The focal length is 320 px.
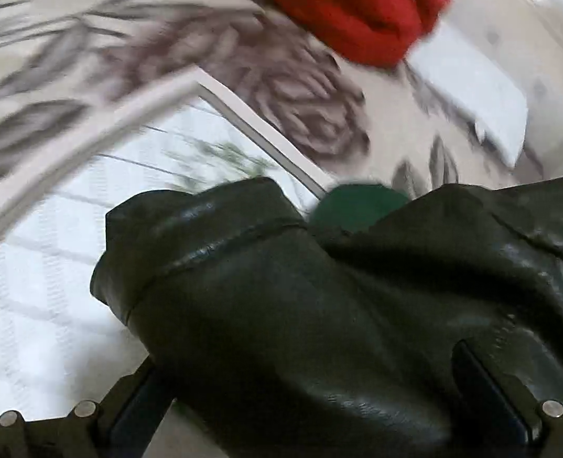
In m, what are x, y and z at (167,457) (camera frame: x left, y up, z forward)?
(0.101, -0.186, 0.205)

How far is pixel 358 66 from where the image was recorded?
67.4cm

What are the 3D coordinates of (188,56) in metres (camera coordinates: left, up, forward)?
(0.155, 0.275, 0.448)

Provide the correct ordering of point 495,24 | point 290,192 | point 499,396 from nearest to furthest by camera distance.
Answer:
point 499,396 → point 290,192 → point 495,24

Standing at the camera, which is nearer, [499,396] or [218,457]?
[499,396]

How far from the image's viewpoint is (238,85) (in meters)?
0.464

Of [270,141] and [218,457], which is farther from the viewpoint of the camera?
[270,141]

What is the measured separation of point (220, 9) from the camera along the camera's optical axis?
0.561 metres

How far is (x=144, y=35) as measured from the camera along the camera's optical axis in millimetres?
430

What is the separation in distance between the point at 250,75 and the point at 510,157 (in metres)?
0.827

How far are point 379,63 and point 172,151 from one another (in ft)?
1.755

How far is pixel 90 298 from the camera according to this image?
0.793 feet

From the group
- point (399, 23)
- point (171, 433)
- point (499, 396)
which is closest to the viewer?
point (499, 396)

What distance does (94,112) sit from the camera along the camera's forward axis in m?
0.330

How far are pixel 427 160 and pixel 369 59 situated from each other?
26.0cm

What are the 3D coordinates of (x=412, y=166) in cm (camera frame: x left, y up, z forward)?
(-25.2, 12.4, 58.1)

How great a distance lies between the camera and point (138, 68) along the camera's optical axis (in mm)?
392

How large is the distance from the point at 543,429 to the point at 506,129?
108.8cm

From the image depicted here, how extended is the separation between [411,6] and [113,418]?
79.6cm

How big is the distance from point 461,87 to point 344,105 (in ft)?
1.742

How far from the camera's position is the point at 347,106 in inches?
22.49

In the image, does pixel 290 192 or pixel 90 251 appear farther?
pixel 290 192

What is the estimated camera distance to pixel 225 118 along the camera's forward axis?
0.413 metres
